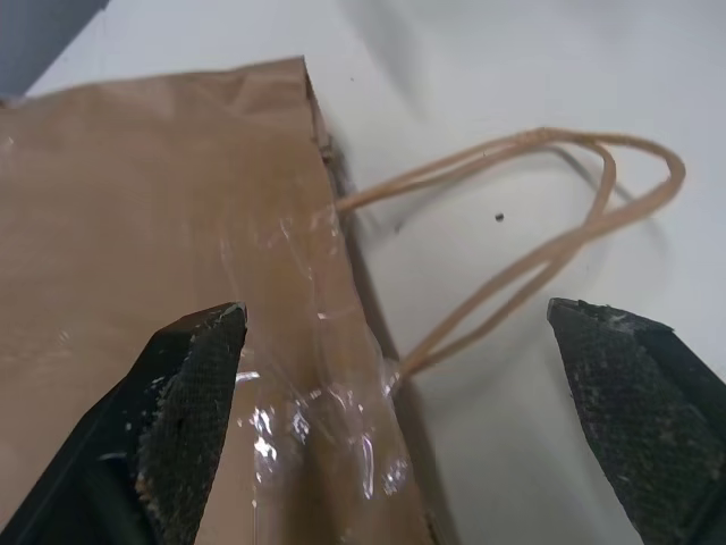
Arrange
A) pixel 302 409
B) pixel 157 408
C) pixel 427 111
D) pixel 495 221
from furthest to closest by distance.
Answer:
pixel 427 111 → pixel 495 221 → pixel 302 409 → pixel 157 408

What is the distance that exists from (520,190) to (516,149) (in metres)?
0.02

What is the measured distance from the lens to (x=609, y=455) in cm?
8.0

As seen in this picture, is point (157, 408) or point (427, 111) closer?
point (157, 408)

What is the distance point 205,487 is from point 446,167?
0.467 feet

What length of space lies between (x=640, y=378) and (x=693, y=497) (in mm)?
18

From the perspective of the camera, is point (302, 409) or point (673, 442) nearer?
point (673, 442)

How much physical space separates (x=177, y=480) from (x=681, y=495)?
2.88 inches

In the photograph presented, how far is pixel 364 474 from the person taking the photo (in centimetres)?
10.1

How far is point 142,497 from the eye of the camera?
0.06 meters

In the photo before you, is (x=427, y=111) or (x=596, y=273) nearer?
(x=596, y=273)

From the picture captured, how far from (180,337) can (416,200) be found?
0.12m

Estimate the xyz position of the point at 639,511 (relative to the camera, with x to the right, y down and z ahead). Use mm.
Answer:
(45, 38, 72)

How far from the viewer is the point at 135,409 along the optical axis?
0.205ft

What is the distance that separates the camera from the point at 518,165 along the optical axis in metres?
0.16

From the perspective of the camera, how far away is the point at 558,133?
0.16 metres

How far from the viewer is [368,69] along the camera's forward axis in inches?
8.96

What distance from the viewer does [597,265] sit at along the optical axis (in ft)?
0.44

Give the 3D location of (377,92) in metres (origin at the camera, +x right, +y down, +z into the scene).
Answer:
(0.006, -0.089, 0.217)

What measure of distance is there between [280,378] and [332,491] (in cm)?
3.2

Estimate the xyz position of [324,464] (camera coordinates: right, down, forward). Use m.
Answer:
(-0.009, 0.045, 0.105)

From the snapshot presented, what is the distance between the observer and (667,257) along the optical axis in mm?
126

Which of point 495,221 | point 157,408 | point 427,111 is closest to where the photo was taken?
point 157,408
